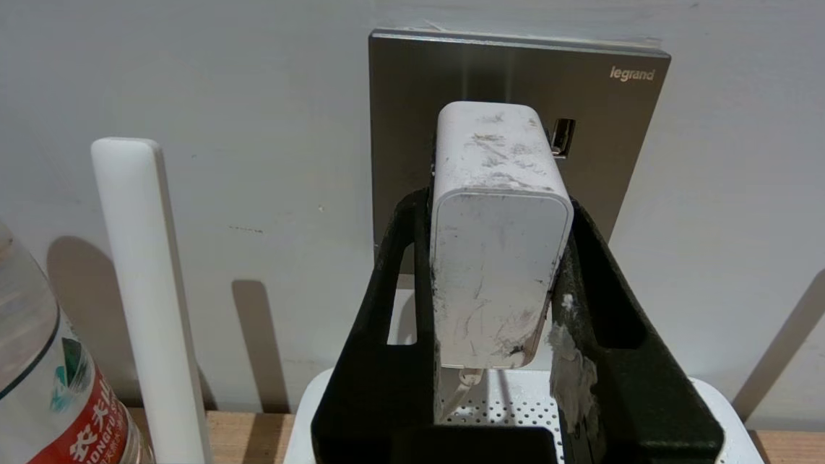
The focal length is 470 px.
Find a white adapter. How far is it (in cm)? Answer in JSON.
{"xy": [500, 246], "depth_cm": 10.2}
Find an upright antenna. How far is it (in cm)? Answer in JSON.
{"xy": [139, 282], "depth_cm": 11.8}
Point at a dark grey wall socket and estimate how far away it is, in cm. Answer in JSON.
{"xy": [518, 81], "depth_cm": 14.7}
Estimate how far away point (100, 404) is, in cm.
15.2
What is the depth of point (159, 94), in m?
0.157
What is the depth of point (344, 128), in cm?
16.4
